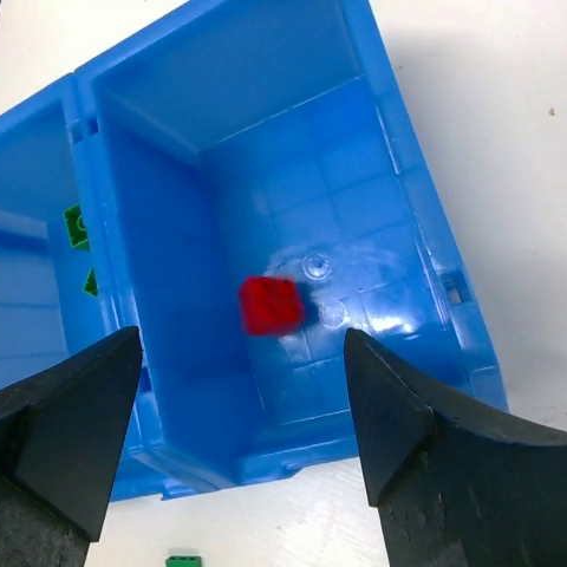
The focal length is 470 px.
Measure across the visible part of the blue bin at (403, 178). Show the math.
Physical size ≈ 24.0 cm
Edges: (105, 52), (243, 484)
Size in the image = √((243 − 105)² + (484 − 52)²) = 454 px
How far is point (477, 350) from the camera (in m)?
0.163
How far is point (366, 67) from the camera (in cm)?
18.9
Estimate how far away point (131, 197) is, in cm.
24.3
